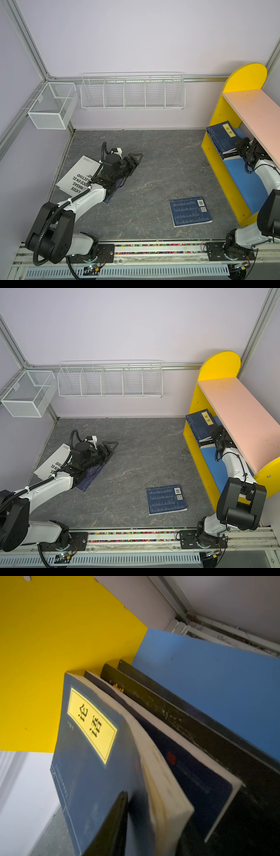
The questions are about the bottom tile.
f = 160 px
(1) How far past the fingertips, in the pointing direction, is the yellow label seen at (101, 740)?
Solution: About 1.5 in
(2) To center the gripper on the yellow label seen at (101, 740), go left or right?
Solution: Left
